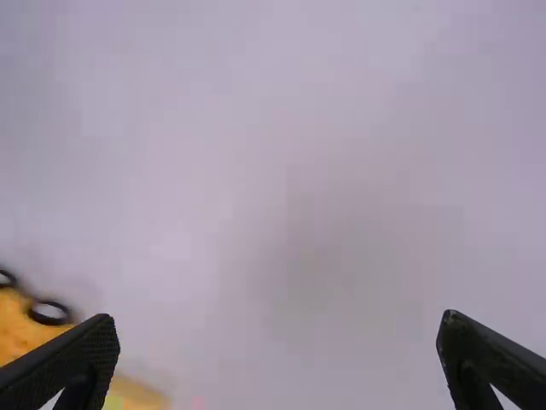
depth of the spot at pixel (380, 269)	9 in.
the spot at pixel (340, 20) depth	9 in.
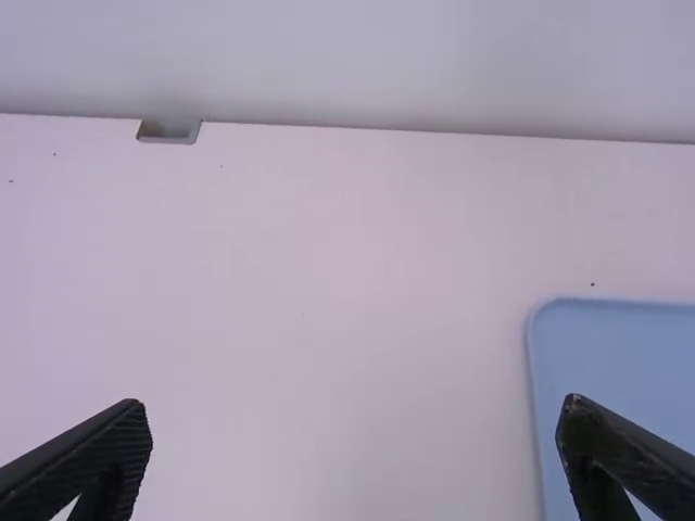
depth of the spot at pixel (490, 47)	15 in.
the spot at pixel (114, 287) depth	14 in.
